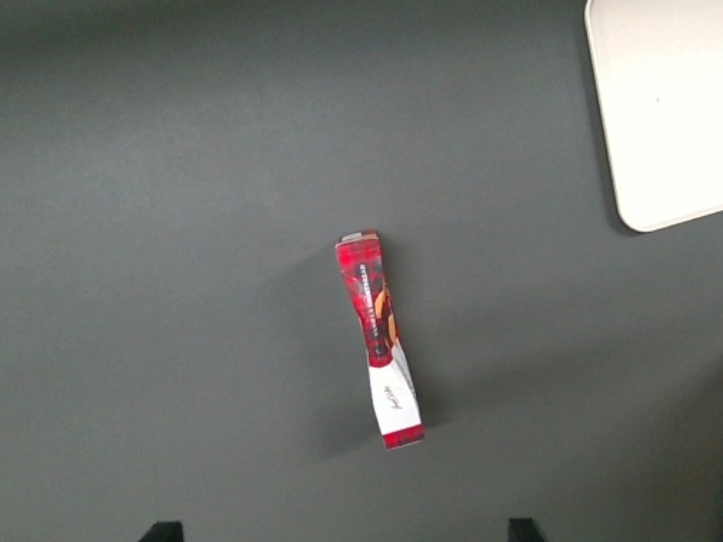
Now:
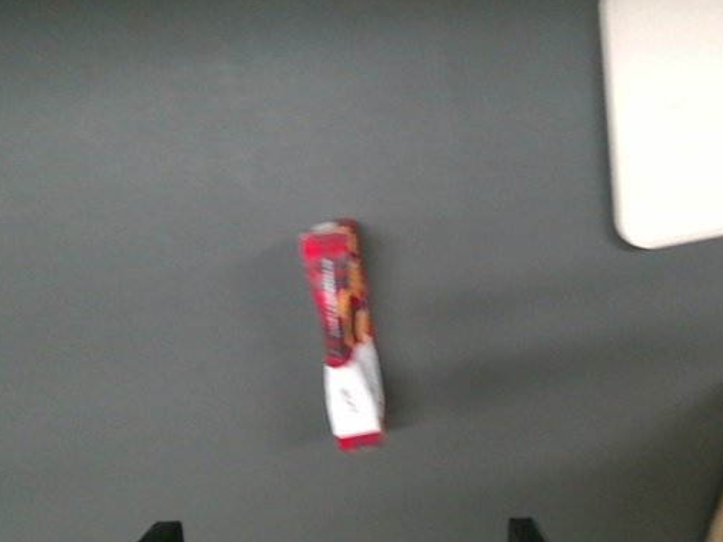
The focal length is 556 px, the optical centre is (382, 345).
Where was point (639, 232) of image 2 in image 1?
[636, 219]
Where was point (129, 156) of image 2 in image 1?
[157, 189]
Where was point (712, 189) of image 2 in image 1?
[700, 171]
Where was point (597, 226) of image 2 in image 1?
[599, 215]
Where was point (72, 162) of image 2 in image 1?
[103, 199]
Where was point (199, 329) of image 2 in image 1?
[234, 349]
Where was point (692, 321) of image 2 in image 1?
[696, 295]
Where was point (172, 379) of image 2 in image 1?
[210, 401]
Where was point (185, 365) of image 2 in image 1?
[222, 385]
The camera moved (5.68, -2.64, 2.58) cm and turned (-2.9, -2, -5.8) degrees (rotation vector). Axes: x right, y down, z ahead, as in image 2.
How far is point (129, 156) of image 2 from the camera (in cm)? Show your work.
Match in image 1: (157, 189)
Lens distortion: small
With the camera's turn undone = (157, 189) rotated by (2.9, 2, 5.8) degrees = (194, 139)
Shift in x = 194 - 129 = 65 px
Pixels from centre = 194 - 382 = -188 px
Depth = (focal length * move right - pixels from centre * move ahead) / shift = (556 * 5.68 - (-188) * 2.58) / 65 = (3158.08 - (-485.04)) / 65 = 3643.12 / 65 = 56.0 cm
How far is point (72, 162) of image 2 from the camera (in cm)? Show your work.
Match in image 1: (103, 199)
Lens distortion: small
With the camera's turn undone = (103, 199) rotated by (2.9, 2, 5.8) degrees = (140, 145)
Shift in x = 140 - 72 = 68 px
Pixels from centre = 140 - 382 = -242 px
Depth = (focal length * move right - pixels from centre * move ahead) / shift = (556 * 5.68 - (-242) * 2.58) / 68 = (3158.08 - (-624.36)) / 68 = 3782.44 / 68 = 55.6 cm
